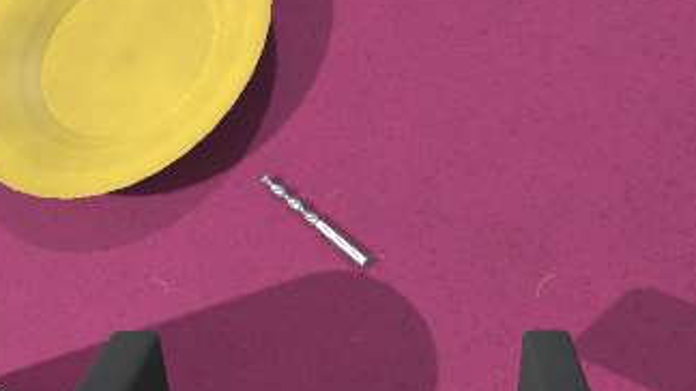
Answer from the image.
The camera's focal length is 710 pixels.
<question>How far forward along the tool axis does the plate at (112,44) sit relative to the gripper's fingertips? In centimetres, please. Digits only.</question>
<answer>17.9</answer>
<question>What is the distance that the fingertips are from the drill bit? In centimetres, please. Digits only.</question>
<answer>9.9</answer>
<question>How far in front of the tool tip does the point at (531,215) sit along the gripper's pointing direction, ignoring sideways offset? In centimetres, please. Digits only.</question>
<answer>8.6</answer>
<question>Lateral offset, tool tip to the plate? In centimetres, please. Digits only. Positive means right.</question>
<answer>-11.0</answer>
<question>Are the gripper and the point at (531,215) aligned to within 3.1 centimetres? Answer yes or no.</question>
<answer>No.</answer>
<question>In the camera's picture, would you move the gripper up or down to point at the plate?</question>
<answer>up</answer>
